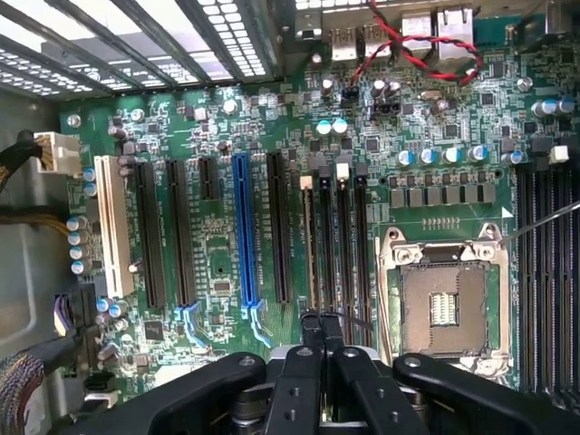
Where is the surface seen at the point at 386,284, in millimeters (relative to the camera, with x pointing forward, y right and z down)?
(214, 58, 38)

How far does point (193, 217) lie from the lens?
0.728ft

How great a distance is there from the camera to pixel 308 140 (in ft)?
0.698

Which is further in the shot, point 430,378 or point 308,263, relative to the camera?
point 308,263

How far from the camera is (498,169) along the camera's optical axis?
206 mm

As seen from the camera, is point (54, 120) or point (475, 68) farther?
point (54, 120)

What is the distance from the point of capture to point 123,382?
234 millimetres

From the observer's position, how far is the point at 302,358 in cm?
10.6

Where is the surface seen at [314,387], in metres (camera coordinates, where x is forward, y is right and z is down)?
(0.087, 0.006, 0.041)

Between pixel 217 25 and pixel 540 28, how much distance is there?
6.43 inches

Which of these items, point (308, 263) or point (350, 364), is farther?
point (308, 263)

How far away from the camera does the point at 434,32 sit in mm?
178

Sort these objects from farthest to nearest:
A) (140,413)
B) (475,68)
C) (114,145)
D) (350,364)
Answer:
(114,145) → (475,68) → (350,364) → (140,413)

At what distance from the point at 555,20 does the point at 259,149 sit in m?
0.165

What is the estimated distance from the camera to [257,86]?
213 millimetres

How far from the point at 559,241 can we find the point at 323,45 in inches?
6.87

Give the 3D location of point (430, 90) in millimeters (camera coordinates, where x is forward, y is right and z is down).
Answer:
(204, 81, -76)

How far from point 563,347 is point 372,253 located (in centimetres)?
12.3

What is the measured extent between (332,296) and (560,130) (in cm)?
16.2

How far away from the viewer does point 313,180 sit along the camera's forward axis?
214 mm

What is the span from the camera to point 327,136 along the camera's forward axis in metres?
0.211

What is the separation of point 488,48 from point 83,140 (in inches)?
9.77

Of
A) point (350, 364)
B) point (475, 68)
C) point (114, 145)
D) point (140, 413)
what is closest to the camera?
point (140, 413)
